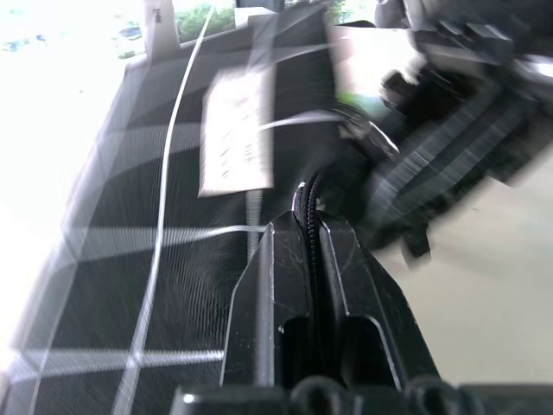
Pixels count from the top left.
Input: Estimate depth: the surface at (x=243, y=279). (in centimeters) A rough figure will do. Use a full sentence.
Output: The camera is separated from the surface at (x=243, y=279) by 7 cm.
Input: Estimate depth: the surface at (x=493, y=170). (in centimeters) A rough figure will do. Use a full sentence.
Output: The camera is separated from the surface at (x=493, y=170) by 10 cm.
Input: Estimate depth: the surface at (x=244, y=188). (in centimeters) A rough figure will do. Use a full sentence.
Output: The camera is separated from the surface at (x=244, y=188) by 12 cm.
Input: Estimate depth: the surface at (x=189, y=199). (in centimeters) A rough figure will do. Use a full sentence.
Output: The camera is separated from the surface at (x=189, y=199) by 13 cm.
Input: Estimate depth: the surface at (x=220, y=180). (in centimeters) A rough figure will do. Use a full sentence.
Output: The camera is separated from the surface at (x=220, y=180) by 13 cm.
Input: Estimate depth: the surface at (x=390, y=134). (in centimeters) A rough figure will do. Use a full sentence.
Output: The camera is separated from the surface at (x=390, y=134) by 12 cm.
